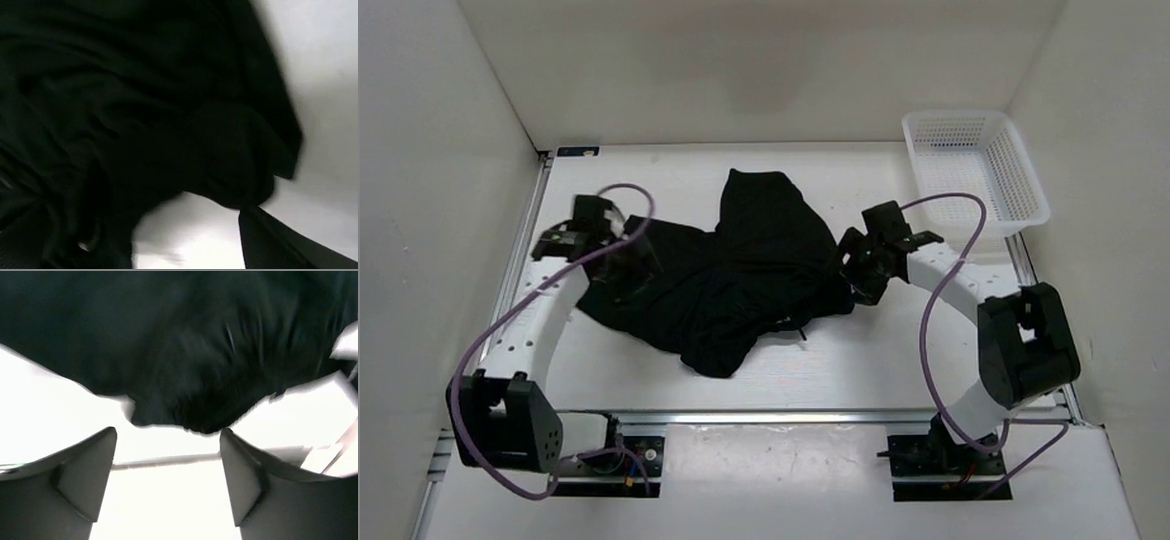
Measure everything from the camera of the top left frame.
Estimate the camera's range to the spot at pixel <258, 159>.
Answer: 6.7 inches
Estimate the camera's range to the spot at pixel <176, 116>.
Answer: 7.2 inches
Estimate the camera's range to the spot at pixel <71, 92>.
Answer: 7.8 inches
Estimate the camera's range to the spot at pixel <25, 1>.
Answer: 7.1 inches
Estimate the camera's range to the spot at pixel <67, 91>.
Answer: 7.8 inches
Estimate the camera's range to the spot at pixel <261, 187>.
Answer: 7.0 inches
